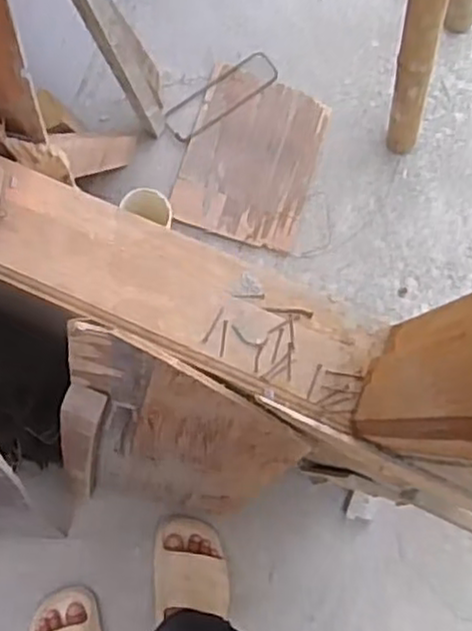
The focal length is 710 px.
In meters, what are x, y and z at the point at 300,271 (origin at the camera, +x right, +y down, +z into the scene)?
(0.122, -0.086, 1.402)

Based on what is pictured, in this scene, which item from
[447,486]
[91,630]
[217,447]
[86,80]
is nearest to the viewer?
[447,486]

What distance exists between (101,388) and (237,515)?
26.31 inches

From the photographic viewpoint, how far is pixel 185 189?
54.23 inches

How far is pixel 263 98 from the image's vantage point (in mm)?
1445

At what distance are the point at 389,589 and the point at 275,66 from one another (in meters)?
1.026

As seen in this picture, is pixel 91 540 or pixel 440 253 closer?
pixel 91 540

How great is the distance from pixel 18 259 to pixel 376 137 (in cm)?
102.0

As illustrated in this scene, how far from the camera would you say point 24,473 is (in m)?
1.227

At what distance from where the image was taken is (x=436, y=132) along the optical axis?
148.1cm

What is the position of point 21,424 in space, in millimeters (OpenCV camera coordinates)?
(-358, 180, 1170)

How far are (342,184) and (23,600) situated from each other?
97.2cm

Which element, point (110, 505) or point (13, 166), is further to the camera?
point (110, 505)

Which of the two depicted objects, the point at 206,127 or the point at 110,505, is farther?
the point at 206,127

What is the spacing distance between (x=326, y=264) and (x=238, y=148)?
0.289 meters

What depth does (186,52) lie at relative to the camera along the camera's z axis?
1435mm

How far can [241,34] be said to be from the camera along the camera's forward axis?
4.828ft

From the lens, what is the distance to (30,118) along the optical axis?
609 mm

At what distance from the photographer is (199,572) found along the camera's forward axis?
1214 mm

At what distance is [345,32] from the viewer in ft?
5.098

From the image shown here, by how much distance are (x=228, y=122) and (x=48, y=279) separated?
89.4cm

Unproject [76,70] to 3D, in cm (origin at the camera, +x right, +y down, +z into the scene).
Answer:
(-30.9, -47.4, 134.0)

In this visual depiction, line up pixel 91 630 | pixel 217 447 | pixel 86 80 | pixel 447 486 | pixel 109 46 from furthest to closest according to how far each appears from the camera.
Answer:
pixel 86 80 > pixel 91 630 > pixel 109 46 > pixel 217 447 > pixel 447 486
